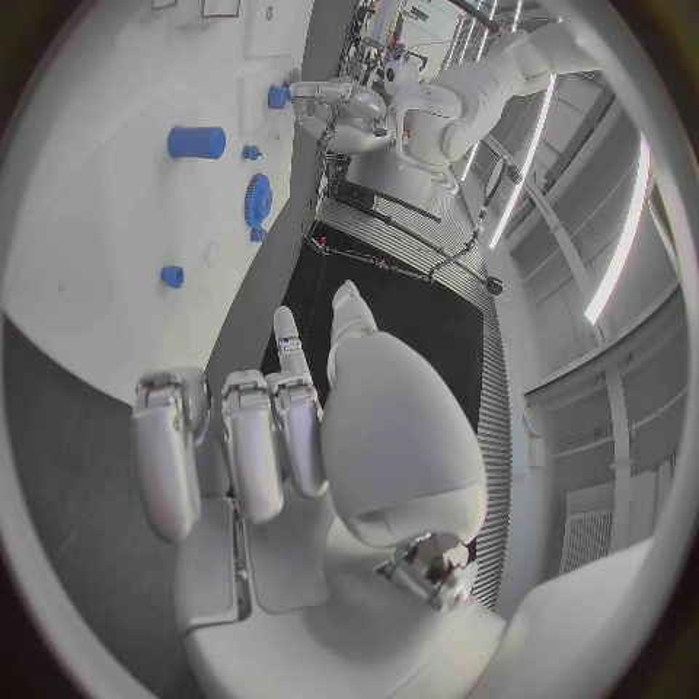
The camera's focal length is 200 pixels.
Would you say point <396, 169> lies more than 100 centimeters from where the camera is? No.
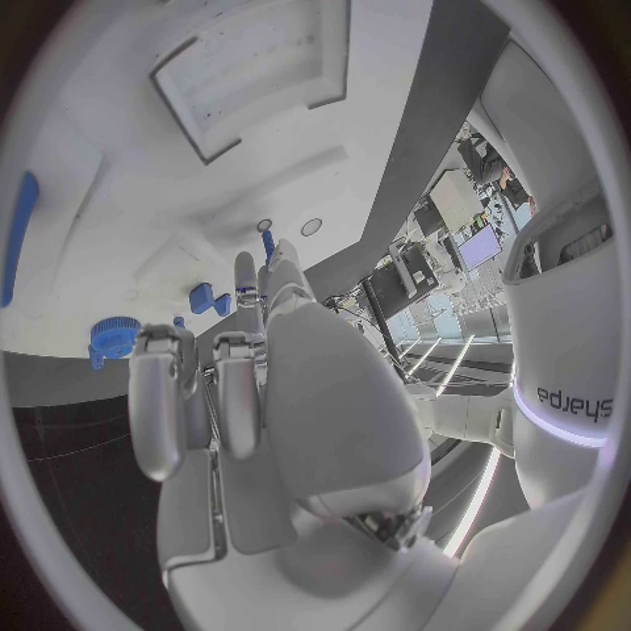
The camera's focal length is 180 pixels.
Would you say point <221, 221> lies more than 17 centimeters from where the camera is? No.
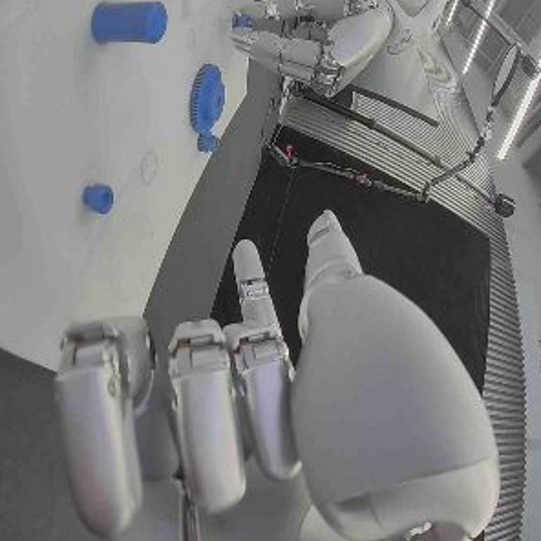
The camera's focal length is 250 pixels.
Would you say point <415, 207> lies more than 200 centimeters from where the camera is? No.
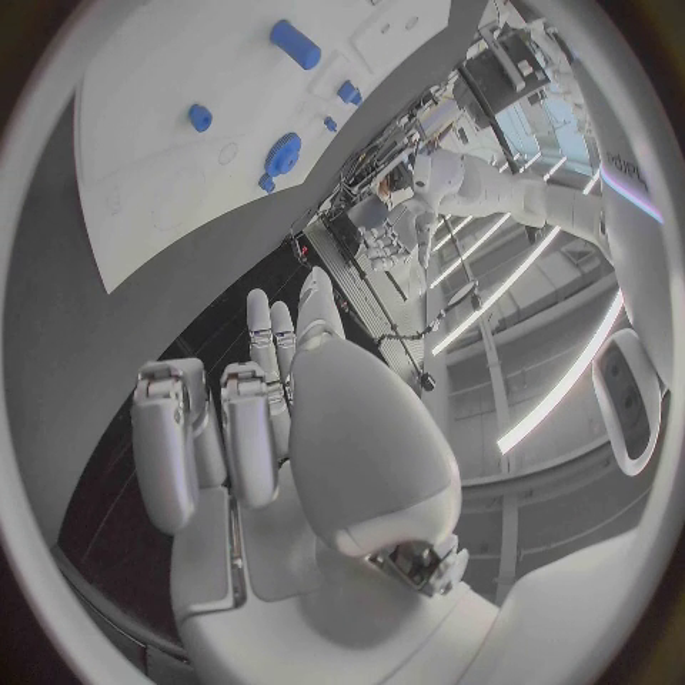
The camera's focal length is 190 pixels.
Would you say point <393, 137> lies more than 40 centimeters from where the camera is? Yes.
